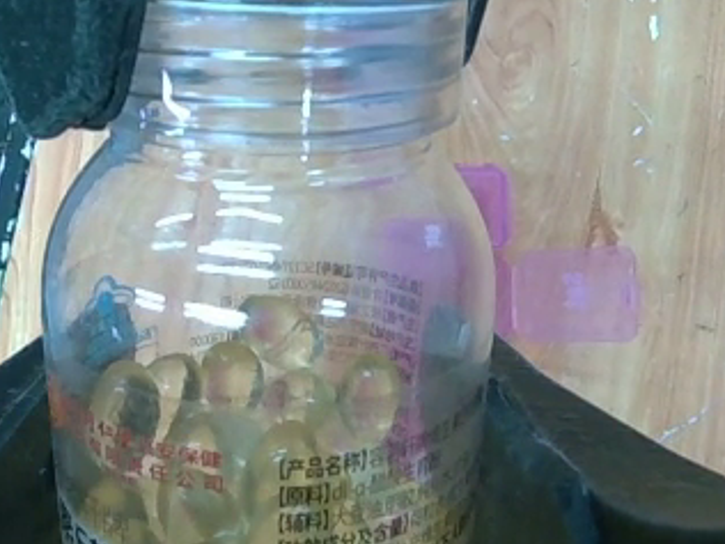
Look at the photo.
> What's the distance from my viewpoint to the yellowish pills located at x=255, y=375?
~0.081 metres
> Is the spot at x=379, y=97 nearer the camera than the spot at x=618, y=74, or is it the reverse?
The spot at x=379, y=97
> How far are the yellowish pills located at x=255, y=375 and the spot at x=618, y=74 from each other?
~0.263 metres
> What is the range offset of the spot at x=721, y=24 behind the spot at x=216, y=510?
~0.230 metres
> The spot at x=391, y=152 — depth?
~0.082 metres
